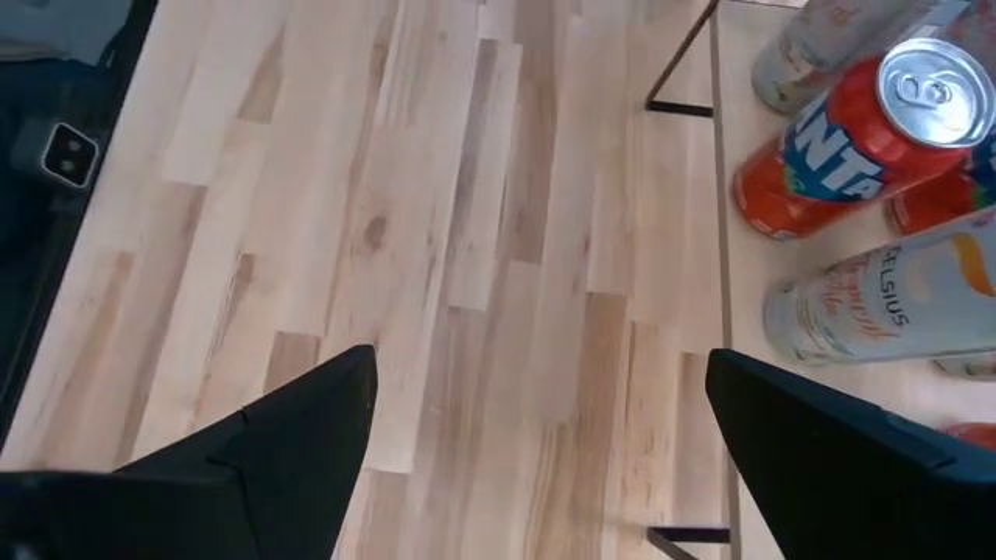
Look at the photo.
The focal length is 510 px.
Query: What vertical direction in the picture is the carried can at <897, 304> from the red Fanta can at <894, 126>, up or down?
Result: down
Query: would moving the red Fanta can at <894, 126> left put more distance between it and the gripper? True or false?
Result: false
Query: In which horizontal direction in the image should the gripper be moved to line up with the carried can at <897, 304>?
Result: right
Query: Moving 0.3 meters along the pointing direction, do the gripper's fingertips undershoot the red Fanta can at <894, 126>? True or false?
Result: false
